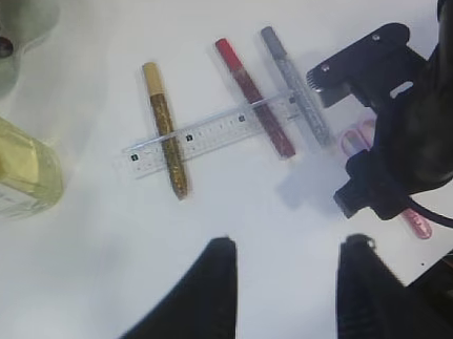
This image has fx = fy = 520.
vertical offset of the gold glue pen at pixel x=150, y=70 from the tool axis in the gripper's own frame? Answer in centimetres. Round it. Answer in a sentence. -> The gripper's vertical error to the gold glue pen at pixel x=150, y=70, expressed in its own frame, is 4 cm down.
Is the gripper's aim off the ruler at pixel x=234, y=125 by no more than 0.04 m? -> No
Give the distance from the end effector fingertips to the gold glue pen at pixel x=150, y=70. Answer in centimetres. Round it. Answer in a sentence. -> The straight-line distance between the gripper tips and the gold glue pen at pixel x=150, y=70 is 39 cm.
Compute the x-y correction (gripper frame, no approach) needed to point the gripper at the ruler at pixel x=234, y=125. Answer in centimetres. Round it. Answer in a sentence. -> In the gripper frame, pointing the fingers straight at the ruler at pixel x=234, y=125 calls for a shift of 5 cm left and 9 cm down.
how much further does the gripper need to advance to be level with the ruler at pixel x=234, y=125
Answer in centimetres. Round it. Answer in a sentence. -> To be level with the ruler at pixel x=234, y=125, the gripper must still advance 34 cm.
